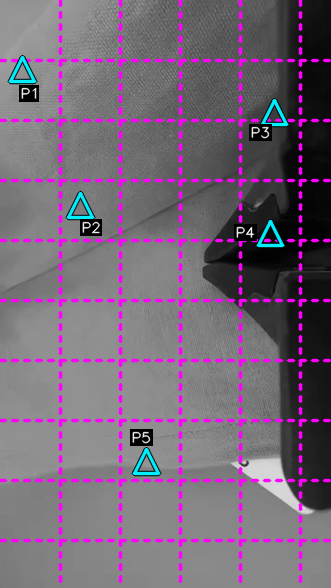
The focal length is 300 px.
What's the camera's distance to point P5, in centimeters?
13.7
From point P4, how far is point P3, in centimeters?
5.7
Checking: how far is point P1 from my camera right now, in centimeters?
11.7
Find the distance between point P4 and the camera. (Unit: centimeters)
6.9
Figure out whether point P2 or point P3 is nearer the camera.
point P3
